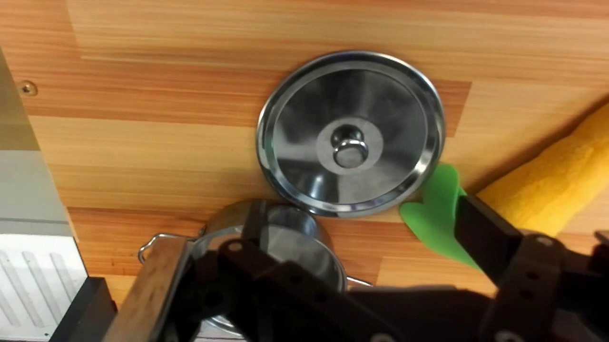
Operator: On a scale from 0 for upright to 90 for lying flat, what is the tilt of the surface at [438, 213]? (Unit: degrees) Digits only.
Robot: 31
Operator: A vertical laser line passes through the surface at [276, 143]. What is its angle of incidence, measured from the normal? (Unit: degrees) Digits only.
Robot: 2
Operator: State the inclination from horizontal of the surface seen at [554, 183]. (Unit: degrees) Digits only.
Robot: 42
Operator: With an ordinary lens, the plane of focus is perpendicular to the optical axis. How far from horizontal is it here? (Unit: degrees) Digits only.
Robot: 32
